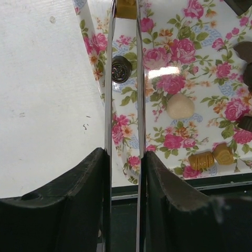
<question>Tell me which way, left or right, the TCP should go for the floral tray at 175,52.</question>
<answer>right</answer>
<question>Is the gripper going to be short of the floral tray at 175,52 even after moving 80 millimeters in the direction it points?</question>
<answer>Yes</answer>
